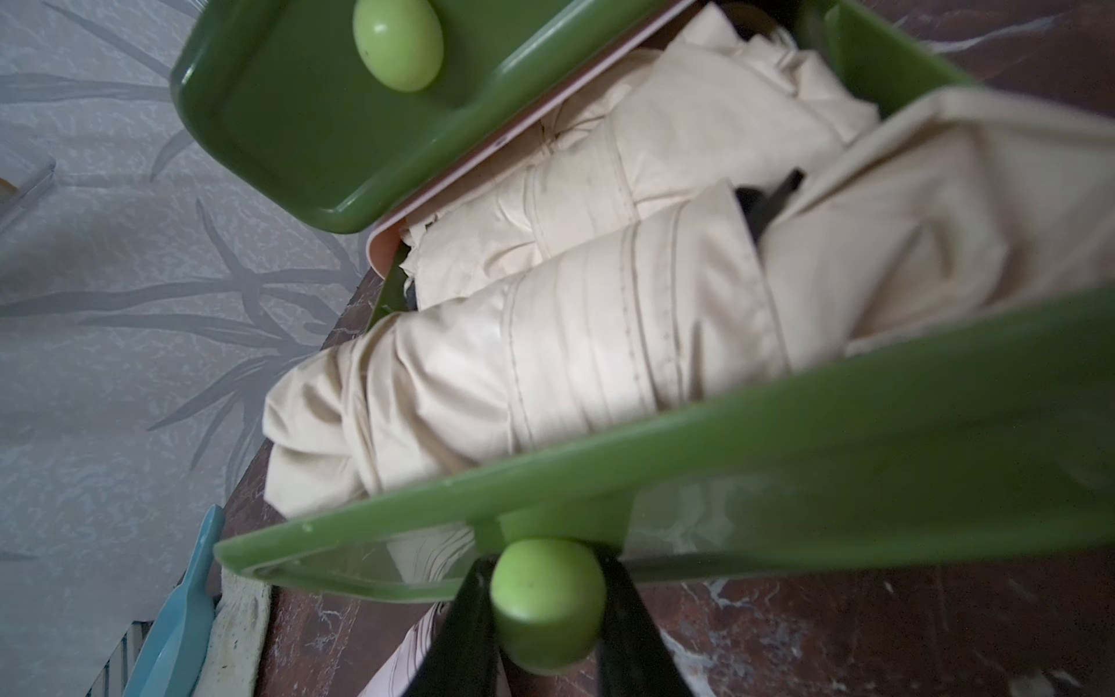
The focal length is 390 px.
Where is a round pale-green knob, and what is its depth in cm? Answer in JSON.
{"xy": [547, 577], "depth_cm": 7.1}
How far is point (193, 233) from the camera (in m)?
0.554
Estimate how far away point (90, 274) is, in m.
0.486
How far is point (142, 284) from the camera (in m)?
0.520
